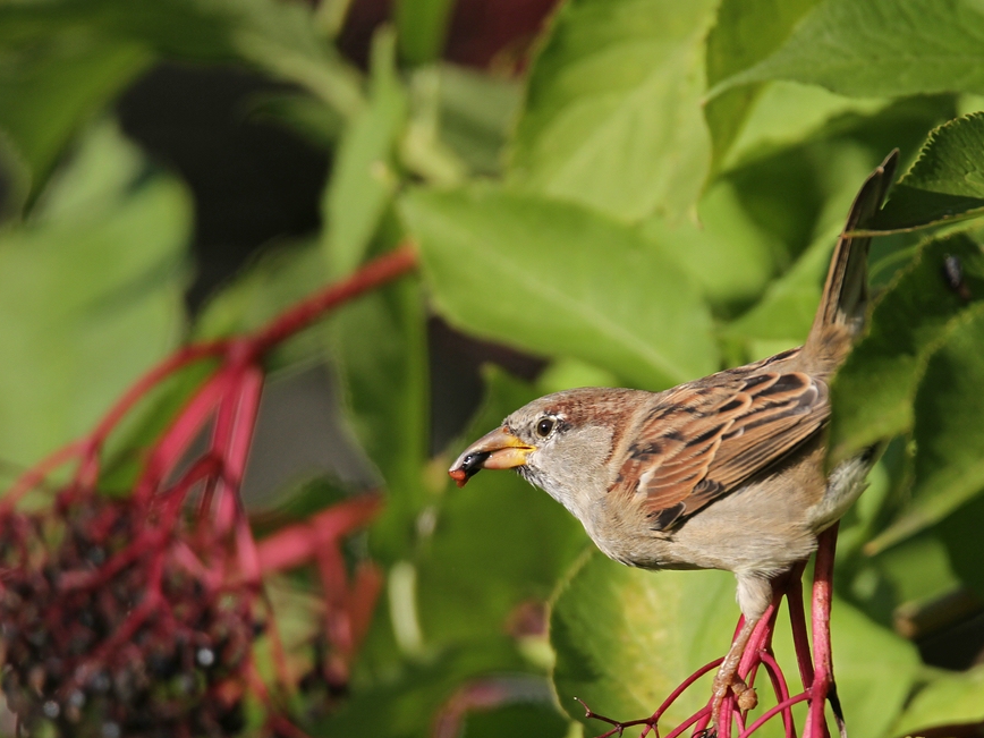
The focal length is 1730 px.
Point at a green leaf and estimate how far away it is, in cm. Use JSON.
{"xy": [560, 283], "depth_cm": 46.2}
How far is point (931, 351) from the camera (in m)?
0.299
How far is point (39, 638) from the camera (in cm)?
46.6
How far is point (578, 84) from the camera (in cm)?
46.7
